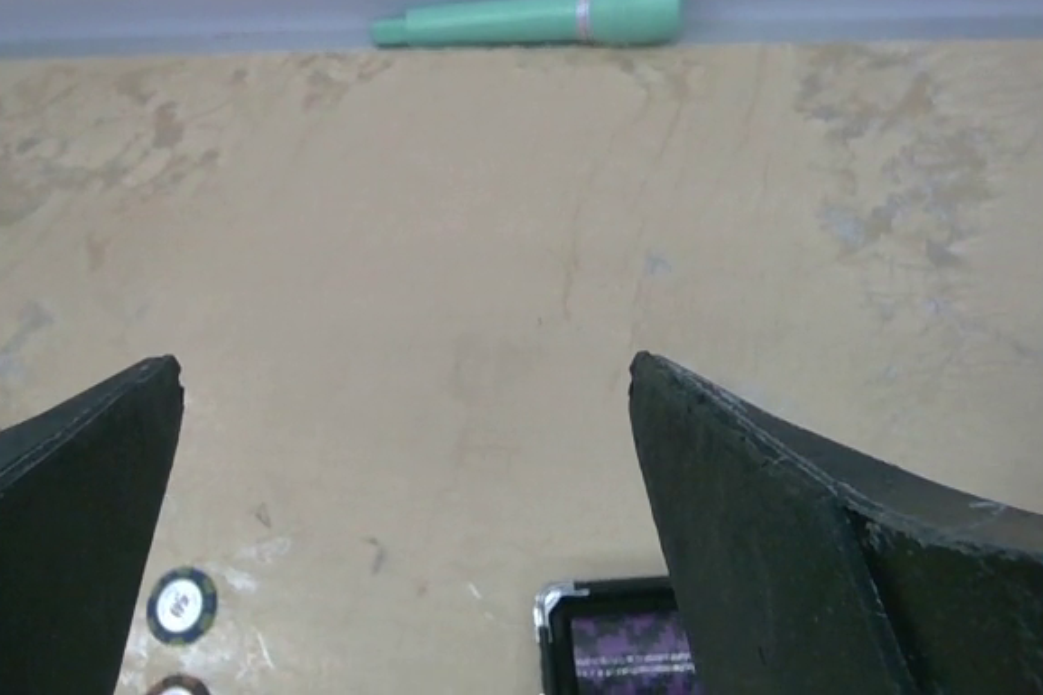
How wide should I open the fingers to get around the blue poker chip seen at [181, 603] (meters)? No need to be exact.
0.04 m
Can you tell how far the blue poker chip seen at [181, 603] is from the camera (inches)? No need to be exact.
17 in
